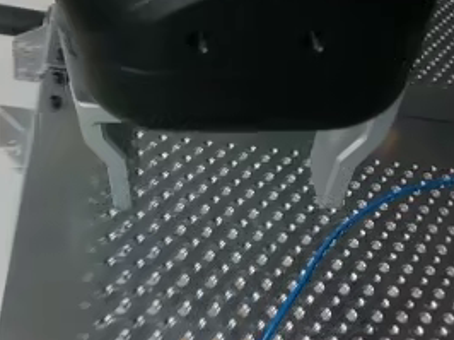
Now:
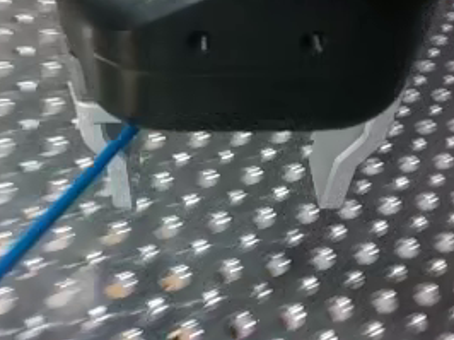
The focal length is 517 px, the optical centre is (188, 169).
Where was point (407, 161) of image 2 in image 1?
[438, 290]
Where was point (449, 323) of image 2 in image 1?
out of view
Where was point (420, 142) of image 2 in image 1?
[448, 279]
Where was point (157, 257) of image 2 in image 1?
[293, 327]
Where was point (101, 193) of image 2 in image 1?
[262, 287]
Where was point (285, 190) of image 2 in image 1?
[364, 299]
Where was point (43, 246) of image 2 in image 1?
[235, 312]
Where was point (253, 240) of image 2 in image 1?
[345, 325]
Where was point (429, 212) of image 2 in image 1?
[450, 324]
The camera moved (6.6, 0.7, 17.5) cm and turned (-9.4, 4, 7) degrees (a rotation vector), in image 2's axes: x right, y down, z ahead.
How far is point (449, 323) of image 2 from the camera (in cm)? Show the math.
In image 1: out of view, so can't triangulate
Depth ≈ 20.2 cm
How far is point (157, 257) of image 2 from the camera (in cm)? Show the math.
In image 1: (293, 327)
Lens distortion: small
Without the rotation = (293, 327) rotated by (9.4, -4, -7) degrees = (266, 226)
Disparity in x = 266 − 157 = 109 px
Pixels from centre = 266 − 188 = 78 px
Depth = (focal length × move right − pixels from centre × move ahead) / disparity = (517 × 6.6 − 78 × 17.5) / 109 = (3412.2 − 1365) / 109 = 2047.2 / 109 = 18.8 cm
